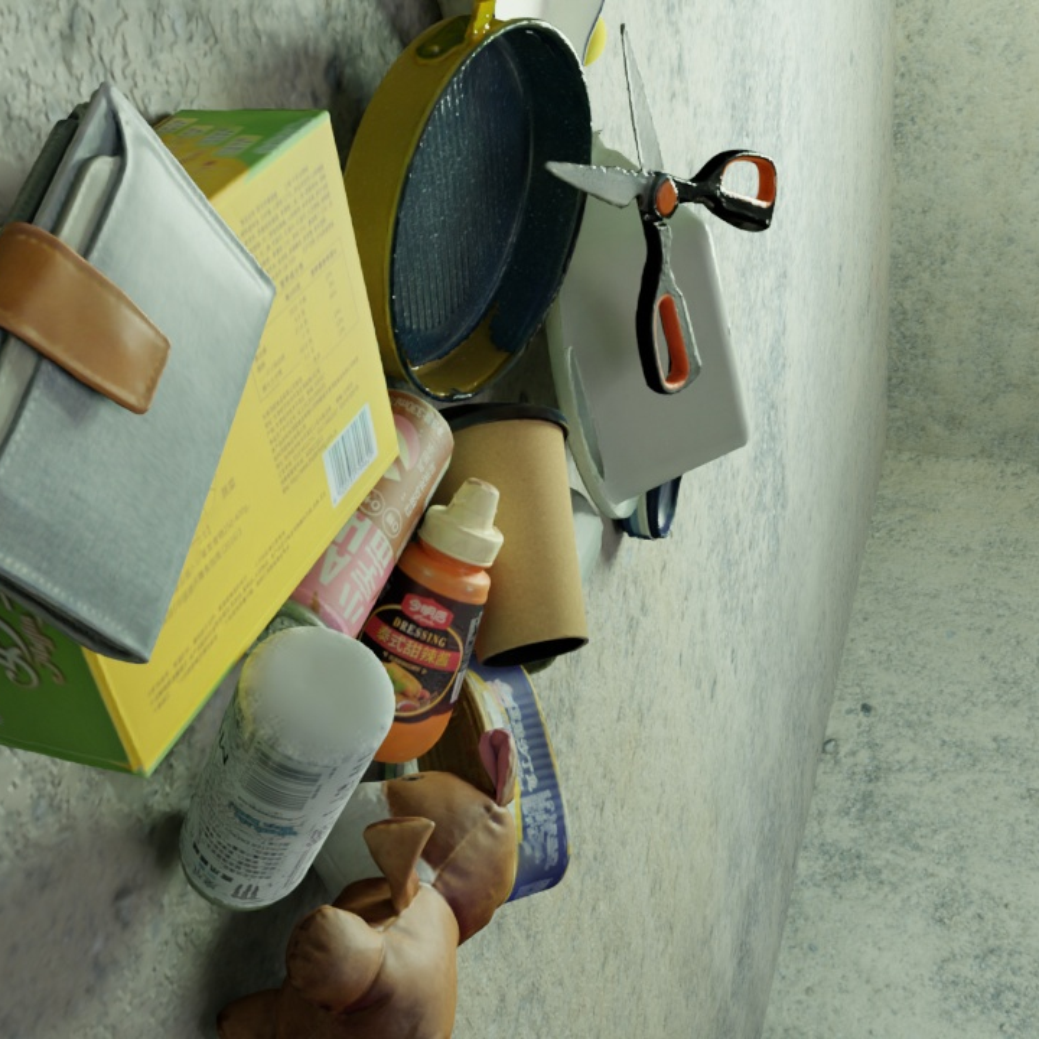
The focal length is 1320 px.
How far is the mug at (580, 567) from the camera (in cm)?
81.7
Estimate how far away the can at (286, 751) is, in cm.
52.9
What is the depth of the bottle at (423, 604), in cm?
67.0
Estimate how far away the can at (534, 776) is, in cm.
77.1
